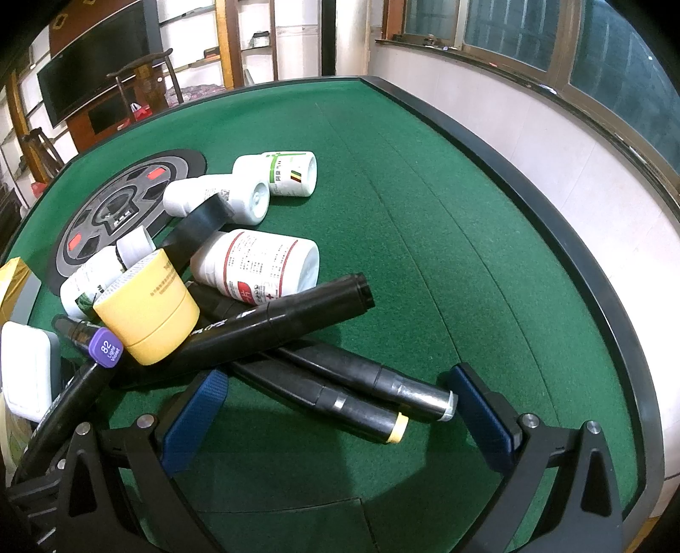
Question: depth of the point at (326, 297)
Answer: Its depth is about 0.089m.

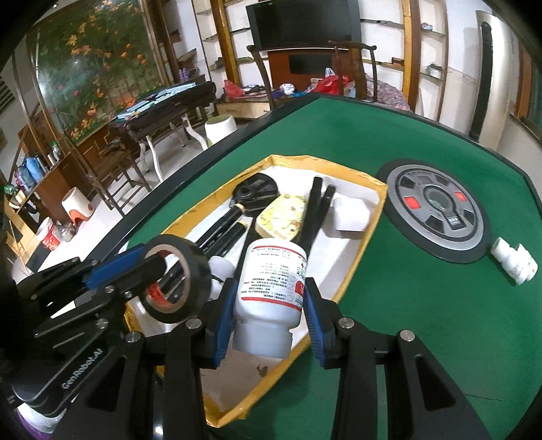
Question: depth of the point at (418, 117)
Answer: Its depth is about 0.461m.

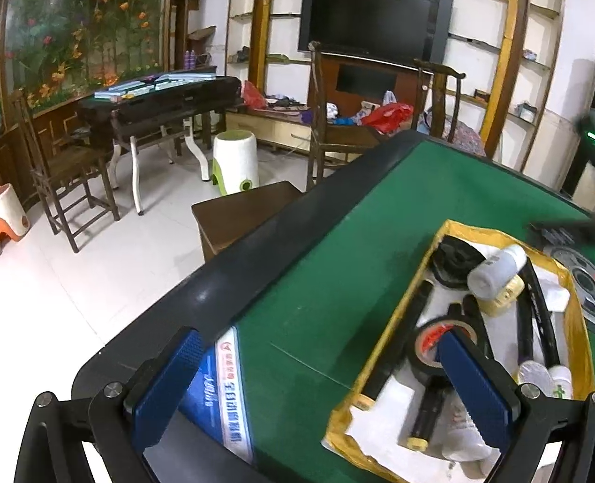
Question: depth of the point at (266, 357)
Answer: Its depth is about 0.198m.

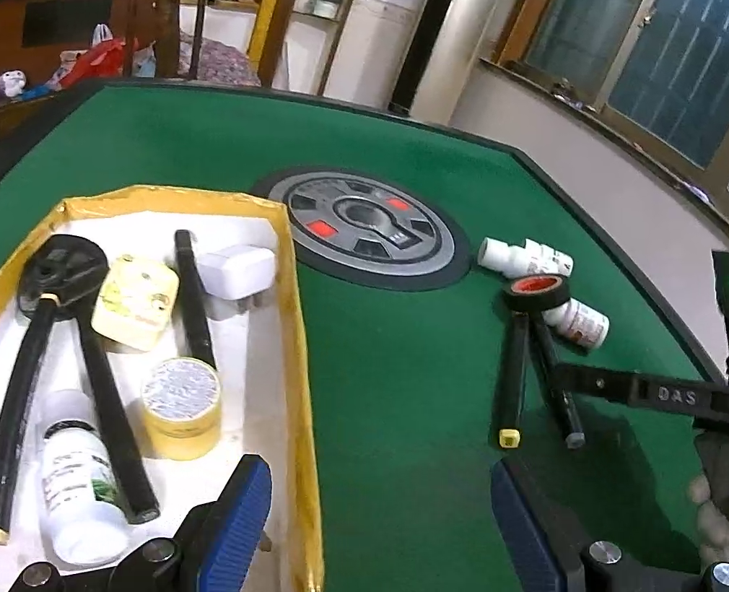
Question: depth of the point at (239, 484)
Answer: Its depth is about 0.094m.

